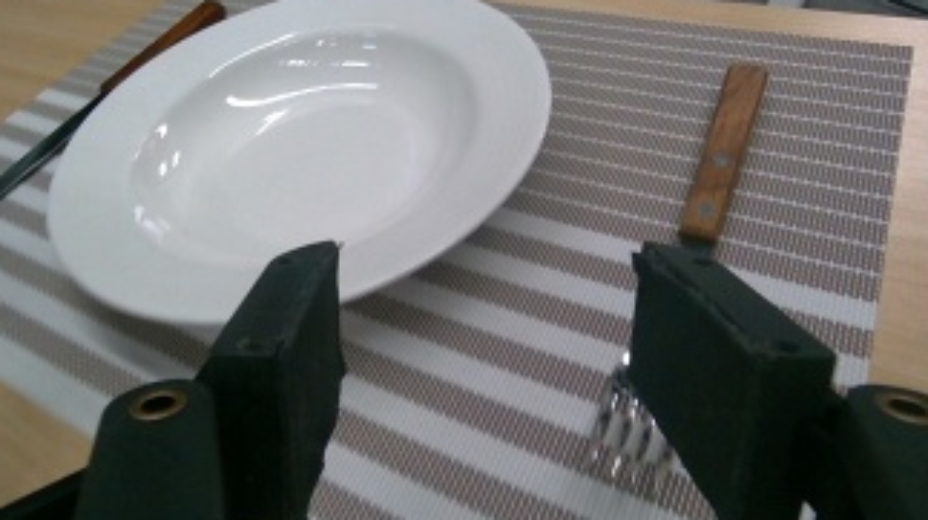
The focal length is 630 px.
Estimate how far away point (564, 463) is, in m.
0.183
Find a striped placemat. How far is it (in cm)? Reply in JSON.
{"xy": [466, 509], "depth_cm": 18.0}
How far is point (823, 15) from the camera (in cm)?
30.4
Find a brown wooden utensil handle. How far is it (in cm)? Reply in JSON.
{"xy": [702, 219], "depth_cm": 22.4}
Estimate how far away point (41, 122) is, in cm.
36.8
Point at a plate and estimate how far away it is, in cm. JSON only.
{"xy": [337, 119], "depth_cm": 30.5}
